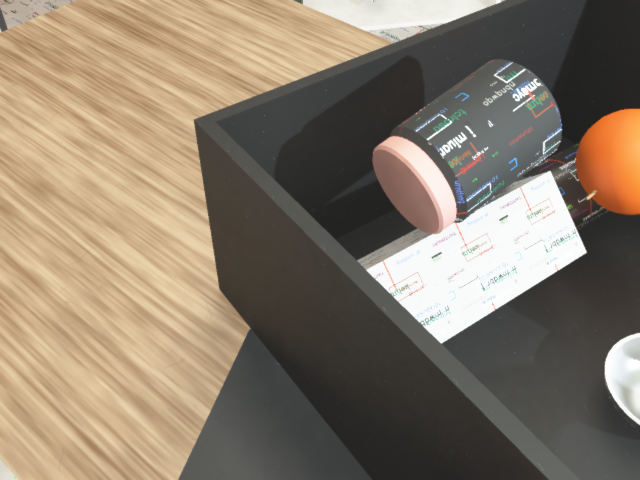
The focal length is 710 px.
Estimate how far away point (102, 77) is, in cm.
81.4
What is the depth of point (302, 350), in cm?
47.9
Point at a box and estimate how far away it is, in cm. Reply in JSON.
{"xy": [479, 257], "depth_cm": 50.2}
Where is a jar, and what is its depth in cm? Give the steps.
Location: (468, 145)
Edge pixels: (392, 201), (545, 87)
Size in the image = sqrt((545 - 392)^2 + (201 - 87)^2) = 191 px
Physical size: about 12.6 cm
Distance = focal length * physical size / size in the image = 710 * 12.6 / 191 = 46.8 cm
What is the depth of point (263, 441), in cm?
49.1
